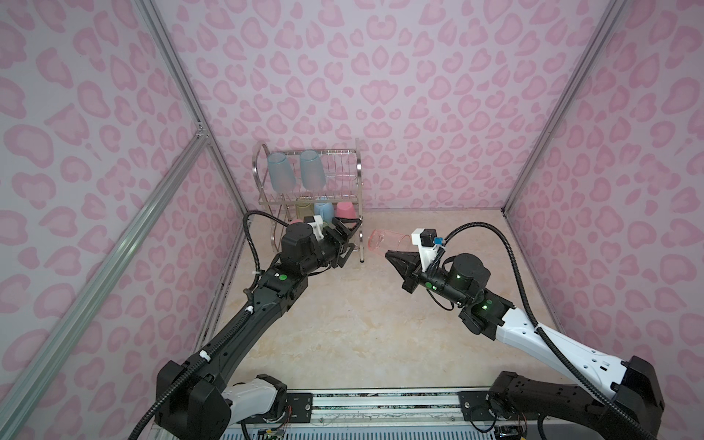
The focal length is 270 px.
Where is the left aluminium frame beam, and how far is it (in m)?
(201, 138), 0.907 m
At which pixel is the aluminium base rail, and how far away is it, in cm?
(341, 411), 75.1 cm
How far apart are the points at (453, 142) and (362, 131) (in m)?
0.344
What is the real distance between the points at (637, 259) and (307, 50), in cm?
104.9
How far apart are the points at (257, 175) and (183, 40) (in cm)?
41.0
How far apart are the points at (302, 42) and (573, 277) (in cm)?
111.4
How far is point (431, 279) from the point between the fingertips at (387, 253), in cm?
12.6
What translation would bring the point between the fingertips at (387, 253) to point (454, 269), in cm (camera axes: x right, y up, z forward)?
11.8, -2.2, -13.8
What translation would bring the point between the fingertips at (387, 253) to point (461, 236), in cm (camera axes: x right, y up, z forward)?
14.4, 4.3, -10.8
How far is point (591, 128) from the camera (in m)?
0.817
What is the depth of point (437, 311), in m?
0.929
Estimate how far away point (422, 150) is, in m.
1.045
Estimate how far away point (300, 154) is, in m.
0.852
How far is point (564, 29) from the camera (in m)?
0.757
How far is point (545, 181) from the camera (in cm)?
102.3
